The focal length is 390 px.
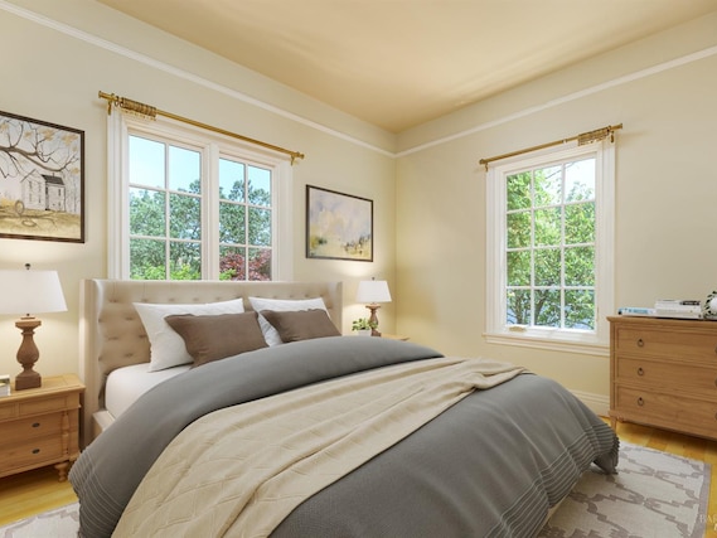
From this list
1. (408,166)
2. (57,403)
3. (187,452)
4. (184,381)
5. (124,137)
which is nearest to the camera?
(187,452)

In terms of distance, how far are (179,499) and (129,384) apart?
49.9 inches

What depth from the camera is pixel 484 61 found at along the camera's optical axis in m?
3.31

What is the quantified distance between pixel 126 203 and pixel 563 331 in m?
3.66

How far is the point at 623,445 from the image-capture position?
8.58ft

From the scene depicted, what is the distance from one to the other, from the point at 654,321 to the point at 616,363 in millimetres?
382

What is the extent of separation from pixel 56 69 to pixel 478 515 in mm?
3172

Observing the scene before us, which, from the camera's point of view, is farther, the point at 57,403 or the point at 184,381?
the point at 57,403

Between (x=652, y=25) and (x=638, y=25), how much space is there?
106 millimetres

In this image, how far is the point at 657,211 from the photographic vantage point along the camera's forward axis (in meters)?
3.02

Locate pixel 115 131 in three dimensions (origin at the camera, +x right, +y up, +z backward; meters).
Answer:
(-1.64, 0.93, -2.55)

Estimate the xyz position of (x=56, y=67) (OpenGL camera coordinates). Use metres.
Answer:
(-1.88, 1.25, -2.33)

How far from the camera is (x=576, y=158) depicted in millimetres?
3483

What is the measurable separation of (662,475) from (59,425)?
129 inches

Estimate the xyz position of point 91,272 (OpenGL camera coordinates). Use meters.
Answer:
(-1.72, -0.02, -2.43)

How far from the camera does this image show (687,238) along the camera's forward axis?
2.90m

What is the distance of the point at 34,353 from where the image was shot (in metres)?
2.03

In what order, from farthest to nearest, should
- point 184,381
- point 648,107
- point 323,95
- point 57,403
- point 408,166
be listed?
point 408,166 > point 323,95 > point 648,107 > point 57,403 > point 184,381

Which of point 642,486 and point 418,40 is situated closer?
point 642,486

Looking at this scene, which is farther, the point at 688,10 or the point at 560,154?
the point at 560,154

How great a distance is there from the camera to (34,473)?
211 cm

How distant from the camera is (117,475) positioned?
4.06 feet

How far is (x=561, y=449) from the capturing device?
1.64 metres
